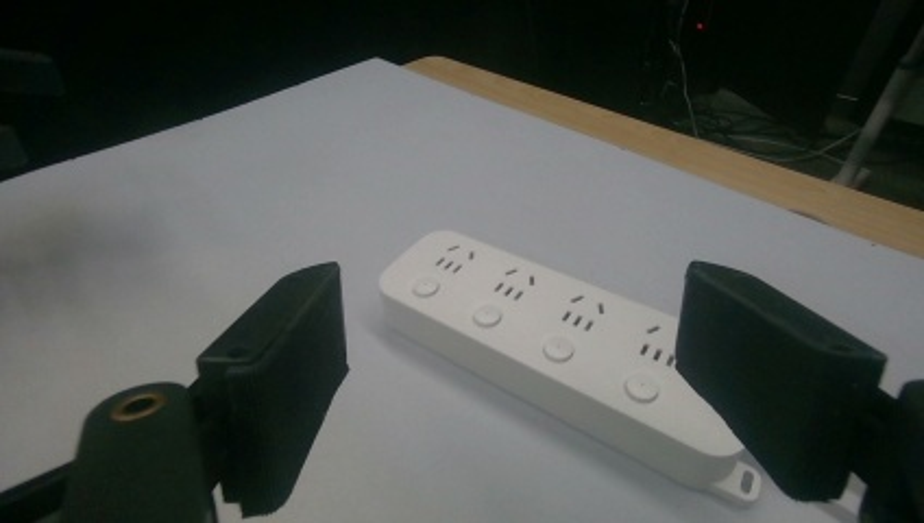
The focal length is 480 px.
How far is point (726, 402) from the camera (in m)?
0.086
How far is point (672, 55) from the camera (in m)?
1.818
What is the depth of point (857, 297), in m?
0.289
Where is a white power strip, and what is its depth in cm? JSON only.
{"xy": [565, 343], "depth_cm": 23.5}
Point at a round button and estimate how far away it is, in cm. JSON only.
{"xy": [643, 388], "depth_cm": 21.2}
